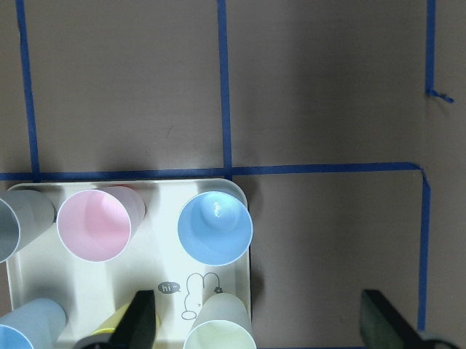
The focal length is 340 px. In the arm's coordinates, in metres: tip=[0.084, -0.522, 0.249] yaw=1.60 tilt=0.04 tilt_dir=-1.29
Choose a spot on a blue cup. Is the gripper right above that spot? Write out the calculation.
Blue cup: pixel (214, 221)
Going straight down, the gripper lands at: (252, 198)
Error right in the image ≈ -0.047 m
Error up in the image ≈ -0.027 m
Image right, in the arm's axes = (cos(yaw), sin(yaw)) = (cos(1.60), sin(1.60)) = (-0.029, 1.000)
Image up, in the arm's axes = (-sin(yaw), cos(yaw)) = (-1.000, -0.029)
Move = error right * image right + error up * image up = -0.047 * (-0.029, 1.000) + (-0.027) * (-1.000, -0.029) = (0.028, -0.046) m
Target = tip + move = (0.084, -0.522) + (0.028, -0.046) = (0.112, -0.568) m
Length of the move = sqrt(0.028^2 + (-0.046)^2) = 0.054 m
Lined up (within 0.02 m)? 0.054 >= 0.02, so no
